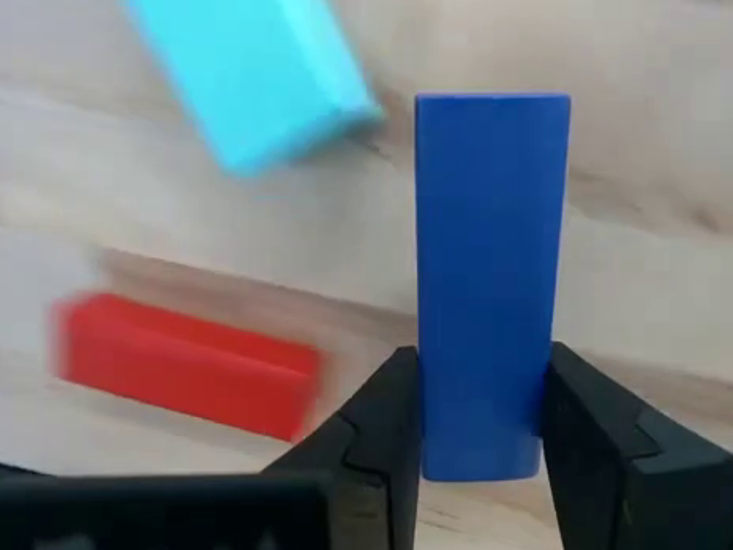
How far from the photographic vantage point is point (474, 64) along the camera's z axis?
118mm

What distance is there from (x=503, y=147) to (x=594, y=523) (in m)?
0.056

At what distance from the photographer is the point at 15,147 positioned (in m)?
0.159

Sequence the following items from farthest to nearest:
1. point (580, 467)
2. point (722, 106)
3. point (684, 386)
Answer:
1. point (684, 386)
2. point (722, 106)
3. point (580, 467)

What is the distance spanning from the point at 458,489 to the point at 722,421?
81mm

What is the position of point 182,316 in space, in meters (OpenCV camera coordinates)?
(-0.056, 0.013, 0.164)

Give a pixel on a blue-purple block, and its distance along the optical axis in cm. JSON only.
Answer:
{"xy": [492, 278], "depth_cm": 8.4}

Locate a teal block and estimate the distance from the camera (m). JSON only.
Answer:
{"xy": [251, 73], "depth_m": 0.102}

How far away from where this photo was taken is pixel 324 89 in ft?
0.331

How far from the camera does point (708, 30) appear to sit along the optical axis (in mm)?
103

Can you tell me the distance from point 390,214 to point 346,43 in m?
0.043

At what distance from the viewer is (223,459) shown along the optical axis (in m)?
0.182

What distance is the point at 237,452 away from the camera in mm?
179

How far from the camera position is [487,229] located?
0.269 feet

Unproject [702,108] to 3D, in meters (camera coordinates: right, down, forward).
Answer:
(0.076, -0.038, 0.108)

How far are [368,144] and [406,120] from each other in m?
0.012

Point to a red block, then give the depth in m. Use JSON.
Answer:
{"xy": [188, 365], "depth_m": 0.152}

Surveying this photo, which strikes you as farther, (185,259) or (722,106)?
(185,259)

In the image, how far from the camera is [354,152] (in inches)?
5.25

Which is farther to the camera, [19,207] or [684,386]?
[19,207]
